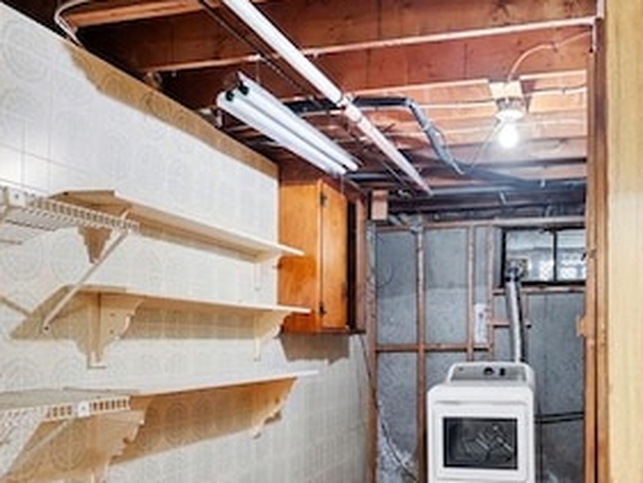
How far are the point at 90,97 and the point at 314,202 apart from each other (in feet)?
5.50

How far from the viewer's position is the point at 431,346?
18.1 ft

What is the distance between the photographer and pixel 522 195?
17.0ft

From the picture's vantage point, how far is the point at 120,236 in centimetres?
226

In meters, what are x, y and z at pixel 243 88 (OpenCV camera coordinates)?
(-0.26, -0.53, 2.63)

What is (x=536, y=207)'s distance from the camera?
5.34 meters

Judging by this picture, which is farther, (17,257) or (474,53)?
(474,53)

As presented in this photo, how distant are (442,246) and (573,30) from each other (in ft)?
9.79

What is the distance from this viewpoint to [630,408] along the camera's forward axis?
1408mm

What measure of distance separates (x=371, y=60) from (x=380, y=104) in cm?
18

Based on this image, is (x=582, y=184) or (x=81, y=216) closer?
(x=81, y=216)

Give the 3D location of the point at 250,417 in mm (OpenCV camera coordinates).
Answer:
(-337, 862, 3473)

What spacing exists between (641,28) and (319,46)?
140 centimetres

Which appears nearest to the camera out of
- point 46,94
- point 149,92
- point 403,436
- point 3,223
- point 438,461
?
point 3,223

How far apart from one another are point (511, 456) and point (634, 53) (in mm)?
3375

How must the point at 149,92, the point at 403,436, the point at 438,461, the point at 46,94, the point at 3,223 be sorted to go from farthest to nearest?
1. the point at 403,436
2. the point at 438,461
3. the point at 149,92
4. the point at 46,94
5. the point at 3,223

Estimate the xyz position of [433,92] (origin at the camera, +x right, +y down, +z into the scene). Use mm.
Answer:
(527, -676, 3376)

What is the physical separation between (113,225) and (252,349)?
1649 millimetres

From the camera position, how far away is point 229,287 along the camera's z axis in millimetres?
3395

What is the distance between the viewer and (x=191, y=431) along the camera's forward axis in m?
2.98

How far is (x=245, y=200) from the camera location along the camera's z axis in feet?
12.0

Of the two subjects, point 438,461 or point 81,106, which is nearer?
point 81,106

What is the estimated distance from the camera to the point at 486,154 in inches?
173
